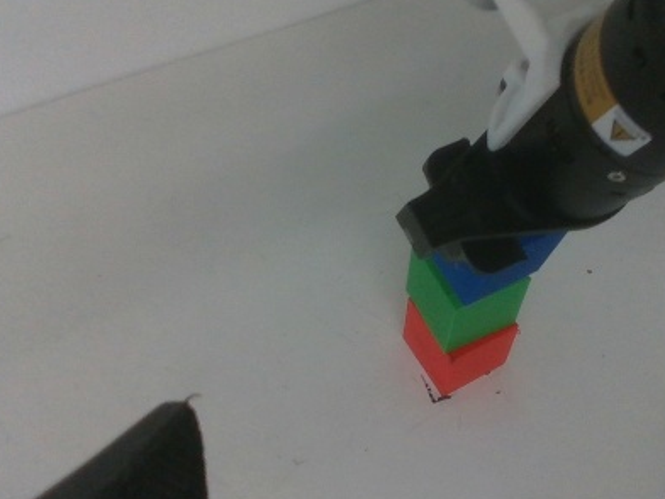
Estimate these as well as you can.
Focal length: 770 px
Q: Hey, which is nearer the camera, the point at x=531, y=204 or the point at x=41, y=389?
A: The point at x=531, y=204 is closest.
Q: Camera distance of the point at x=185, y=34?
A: 66.3 centimeters from the camera.
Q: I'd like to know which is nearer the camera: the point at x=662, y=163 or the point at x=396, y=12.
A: The point at x=662, y=163 is closest.
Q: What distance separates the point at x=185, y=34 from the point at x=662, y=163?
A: Approximately 51.3 centimeters.
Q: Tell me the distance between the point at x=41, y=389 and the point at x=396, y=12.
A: Estimated: 43.8 centimeters.
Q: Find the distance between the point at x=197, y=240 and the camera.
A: 56.5 centimeters, roughly.
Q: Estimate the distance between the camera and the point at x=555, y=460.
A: Roughly 45.7 centimeters from the viewpoint.
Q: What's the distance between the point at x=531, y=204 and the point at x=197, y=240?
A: ~33.0 centimeters
